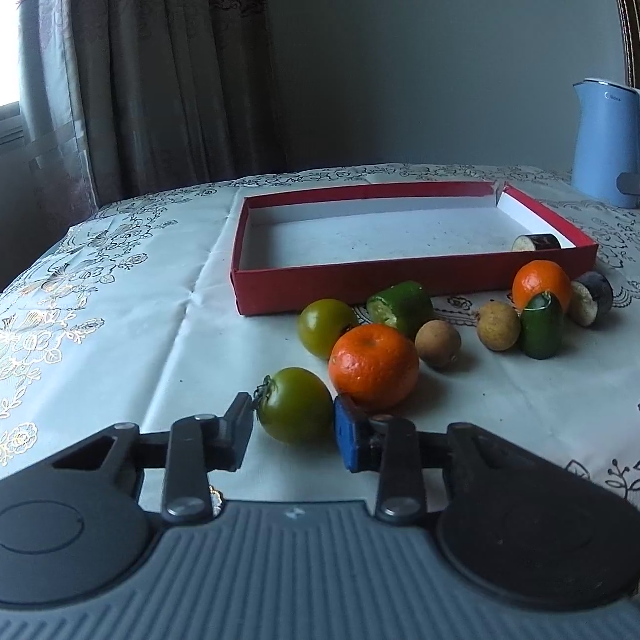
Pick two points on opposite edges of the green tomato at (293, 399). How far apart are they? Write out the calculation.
True span ≈ 3.3 cm
Opposite edges: (289, 367), (299, 445)
Apparent span = √((299 - 289)² + (445 - 367)²) = 79 px
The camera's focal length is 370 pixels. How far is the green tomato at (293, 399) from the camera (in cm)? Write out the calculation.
Depth = focal length × true span / apparent span = 370 × 3.3 / 79 = 15.5 cm
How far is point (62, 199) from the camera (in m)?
0.629
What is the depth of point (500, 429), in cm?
14.8
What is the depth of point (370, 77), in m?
1.050
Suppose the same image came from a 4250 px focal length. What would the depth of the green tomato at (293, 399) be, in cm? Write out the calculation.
Depth = focal length × true span / apparent span = 4250 × 3.3 / 79 = 177.5 cm
